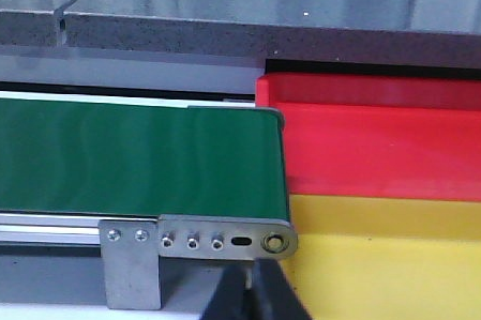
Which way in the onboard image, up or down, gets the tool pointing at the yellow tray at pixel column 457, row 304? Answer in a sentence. That's a move down.
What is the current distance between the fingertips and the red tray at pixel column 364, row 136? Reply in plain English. Around 449 mm to the red tray at pixel column 364, row 136.
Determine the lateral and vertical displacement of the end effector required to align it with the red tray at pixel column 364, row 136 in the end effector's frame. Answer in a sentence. To line the gripper up with the red tray at pixel column 364, row 136 in its own frame, it should move 114 mm right and 99 mm down.
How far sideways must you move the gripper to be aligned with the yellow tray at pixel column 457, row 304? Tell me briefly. 131 mm right.
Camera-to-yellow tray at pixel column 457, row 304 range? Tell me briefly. About 343 mm.
